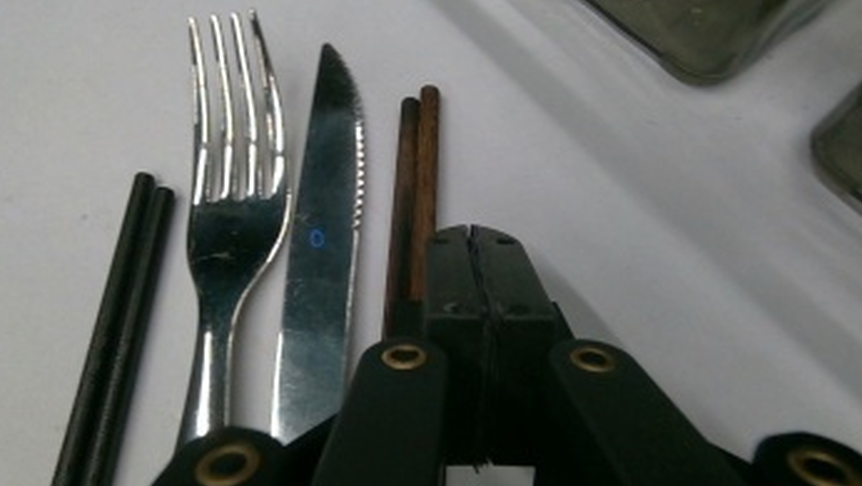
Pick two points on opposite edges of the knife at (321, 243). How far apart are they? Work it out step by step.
True size ~ 1.5 cm
Opposite edges: (290, 240), (356, 248)
Apparent size = sqrt((356 - 290)**2 + (248 - 240)**2) = 66 px
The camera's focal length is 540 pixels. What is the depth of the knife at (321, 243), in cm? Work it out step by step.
Depth = focal length * true size / apparent size = 540 * 1.5 / 66 = 12.3 cm
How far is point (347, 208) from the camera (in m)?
0.12
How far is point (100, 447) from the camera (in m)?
0.10
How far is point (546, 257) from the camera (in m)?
0.12
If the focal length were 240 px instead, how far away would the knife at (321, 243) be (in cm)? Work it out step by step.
Depth = focal length * true size / apparent size = 240 * 1.5 / 66 = 5.5 cm
